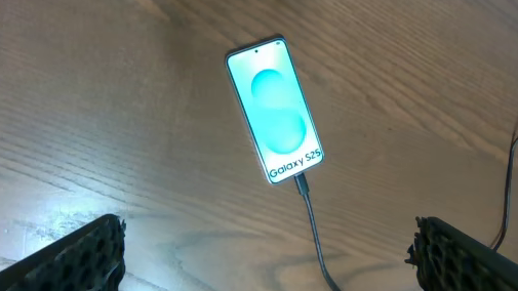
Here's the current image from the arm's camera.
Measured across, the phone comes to 70 millimetres.
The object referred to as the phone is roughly 147 millimetres long.
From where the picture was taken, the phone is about 348 millimetres away.
